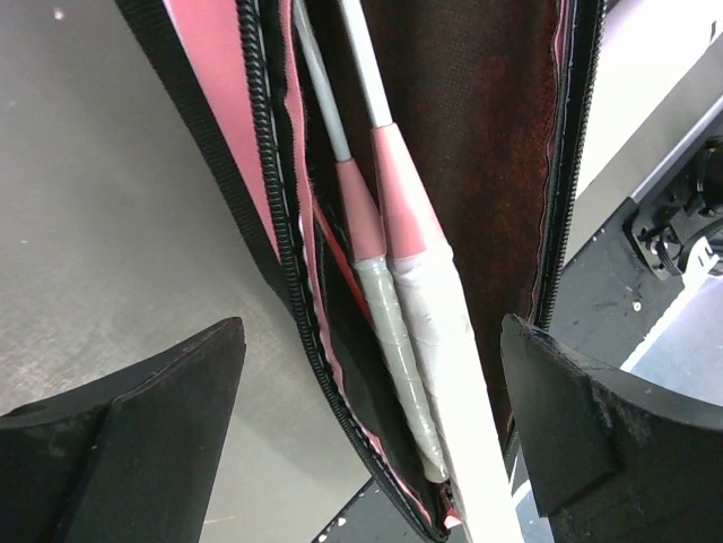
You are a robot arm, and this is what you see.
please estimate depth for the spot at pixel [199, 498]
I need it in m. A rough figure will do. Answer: 0.11 metres
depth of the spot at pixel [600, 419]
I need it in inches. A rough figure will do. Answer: 3 inches
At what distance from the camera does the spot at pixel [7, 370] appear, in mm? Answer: 221 millimetres
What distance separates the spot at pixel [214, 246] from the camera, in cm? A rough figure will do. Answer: 25 centimetres
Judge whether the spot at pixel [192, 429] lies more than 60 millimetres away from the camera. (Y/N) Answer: Y
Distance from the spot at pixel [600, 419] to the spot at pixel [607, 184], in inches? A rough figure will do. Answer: 13 inches
